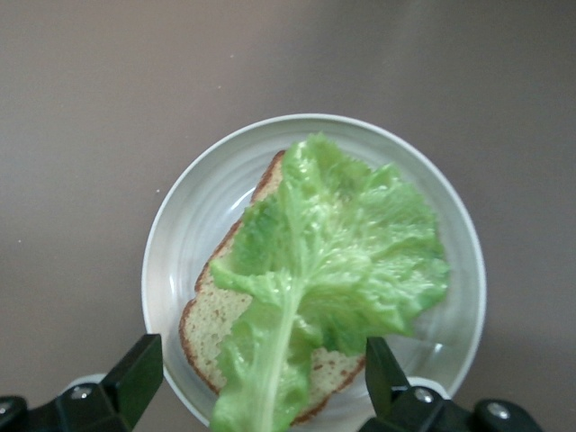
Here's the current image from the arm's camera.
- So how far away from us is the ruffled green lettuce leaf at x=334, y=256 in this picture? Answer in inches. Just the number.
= 7.1
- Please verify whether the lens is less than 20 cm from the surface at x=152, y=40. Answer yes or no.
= No
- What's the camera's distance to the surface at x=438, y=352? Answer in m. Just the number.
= 0.194
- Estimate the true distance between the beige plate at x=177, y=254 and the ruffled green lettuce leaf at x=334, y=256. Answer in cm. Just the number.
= 11.0
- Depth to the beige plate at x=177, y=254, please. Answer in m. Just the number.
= 0.232
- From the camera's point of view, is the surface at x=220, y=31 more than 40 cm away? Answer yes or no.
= No
